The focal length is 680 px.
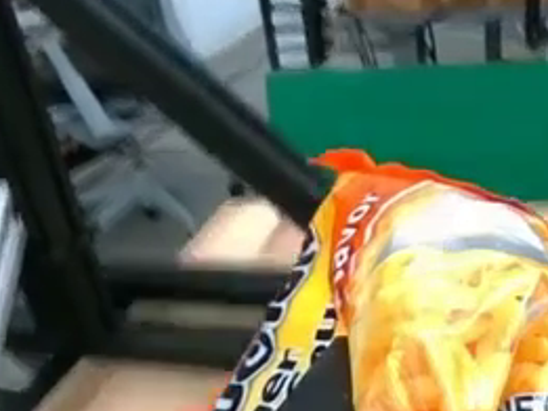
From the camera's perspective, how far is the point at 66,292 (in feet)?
1.19

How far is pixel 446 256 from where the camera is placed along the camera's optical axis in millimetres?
87

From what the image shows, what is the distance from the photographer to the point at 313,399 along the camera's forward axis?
8.0 cm

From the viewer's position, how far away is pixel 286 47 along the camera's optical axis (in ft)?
5.39

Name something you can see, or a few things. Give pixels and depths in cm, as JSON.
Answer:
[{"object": "orange noodle packet", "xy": [458, 378], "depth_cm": 7.1}]

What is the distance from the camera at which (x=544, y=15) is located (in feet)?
3.93

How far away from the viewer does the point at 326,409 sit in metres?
0.08

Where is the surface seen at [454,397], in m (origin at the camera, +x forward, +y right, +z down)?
(0.069, 0.019, 0.020)

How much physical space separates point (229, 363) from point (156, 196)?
2.08 meters

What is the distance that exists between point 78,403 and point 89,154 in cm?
239.7

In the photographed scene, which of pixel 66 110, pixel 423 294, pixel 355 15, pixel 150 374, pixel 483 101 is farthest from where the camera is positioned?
pixel 66 110

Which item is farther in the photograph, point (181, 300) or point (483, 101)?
point (483, 101)

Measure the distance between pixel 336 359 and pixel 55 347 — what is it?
1.043 ft

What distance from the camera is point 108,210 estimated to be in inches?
94.28

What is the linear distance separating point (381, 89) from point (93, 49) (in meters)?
1.01

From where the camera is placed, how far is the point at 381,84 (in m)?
1.24

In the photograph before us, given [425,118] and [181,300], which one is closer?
[181,300]

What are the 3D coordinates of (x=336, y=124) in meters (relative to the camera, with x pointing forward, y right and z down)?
(1.323, 0.124, -0.153)
